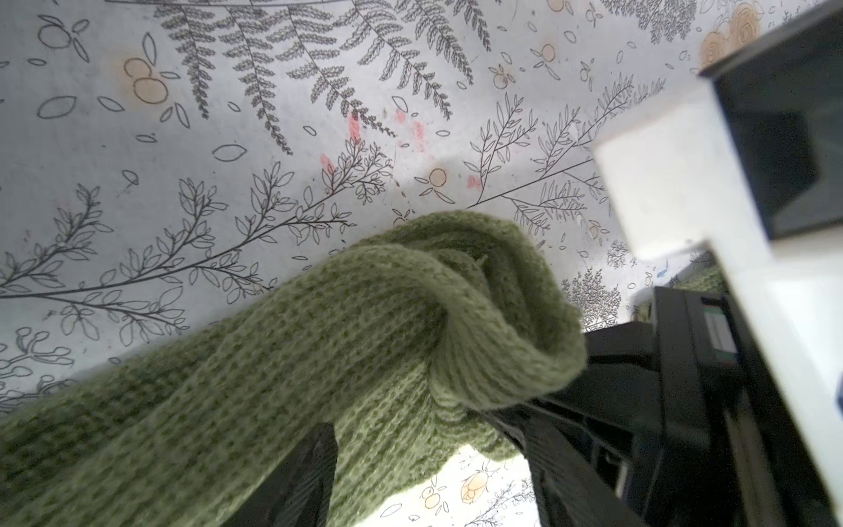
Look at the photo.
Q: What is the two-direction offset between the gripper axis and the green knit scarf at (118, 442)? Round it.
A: left by 0.11 m; down by 0.01 m
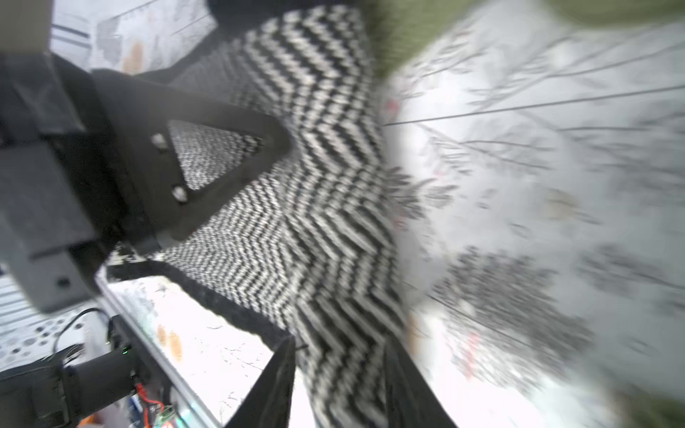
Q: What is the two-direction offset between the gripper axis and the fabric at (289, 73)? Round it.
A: left by 0.03 m; up by 0.09 m
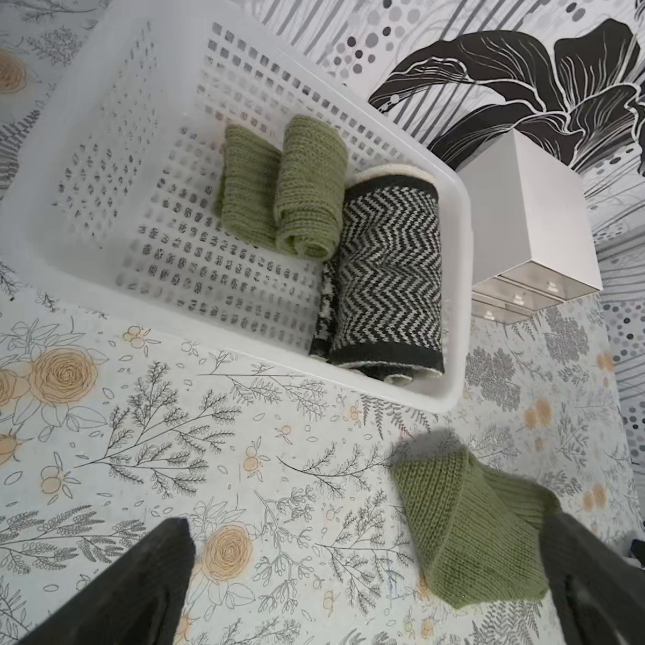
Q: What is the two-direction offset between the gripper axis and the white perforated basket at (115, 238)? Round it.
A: left by 0.21 m; up by 0.01 m
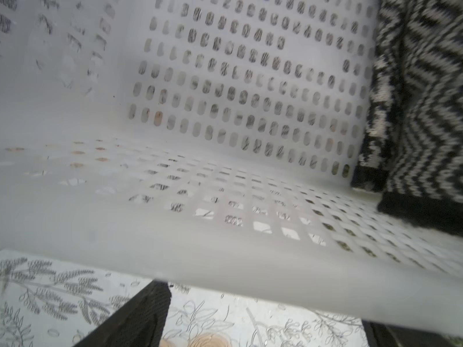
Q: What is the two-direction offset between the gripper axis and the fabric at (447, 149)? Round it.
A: right by 0.09 m; up by 0.06 m
